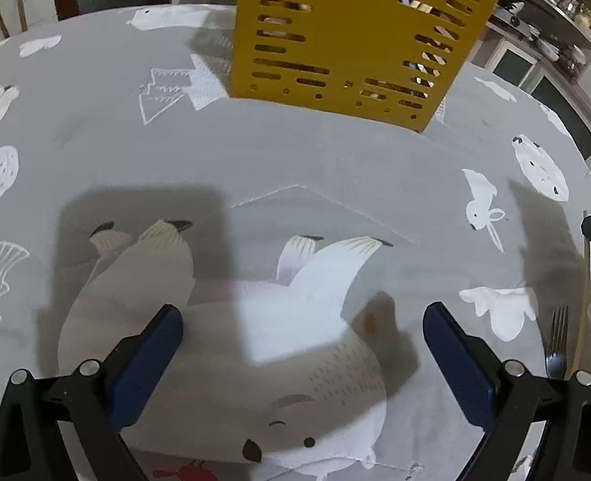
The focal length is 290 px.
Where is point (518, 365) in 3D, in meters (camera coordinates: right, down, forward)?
(0.066, 0.039, 0.063)

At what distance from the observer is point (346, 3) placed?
0.399 ft

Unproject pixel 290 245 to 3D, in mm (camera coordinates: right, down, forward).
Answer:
(-2, 2, 140)

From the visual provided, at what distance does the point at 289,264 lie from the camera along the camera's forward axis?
0.135 meters

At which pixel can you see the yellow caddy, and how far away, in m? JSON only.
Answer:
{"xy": [358, 32], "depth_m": 0.138}

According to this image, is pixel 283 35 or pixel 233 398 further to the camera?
pixel 283 35

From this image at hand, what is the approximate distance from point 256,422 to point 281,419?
1.0 cm

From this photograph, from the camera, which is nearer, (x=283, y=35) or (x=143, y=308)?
(x=143, y=308)

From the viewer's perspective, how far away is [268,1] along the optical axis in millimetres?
124

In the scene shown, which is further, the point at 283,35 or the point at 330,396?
the point at 283,35

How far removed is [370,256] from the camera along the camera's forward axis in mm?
144

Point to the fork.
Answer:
(555, 342)

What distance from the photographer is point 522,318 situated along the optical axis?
144 millimetres

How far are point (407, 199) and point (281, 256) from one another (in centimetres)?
8.7

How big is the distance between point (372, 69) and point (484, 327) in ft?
0.567

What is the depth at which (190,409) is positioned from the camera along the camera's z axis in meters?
0.099

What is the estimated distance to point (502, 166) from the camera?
20.8cm

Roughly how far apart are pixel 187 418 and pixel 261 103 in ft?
0.609

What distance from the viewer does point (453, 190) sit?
0.179 metres
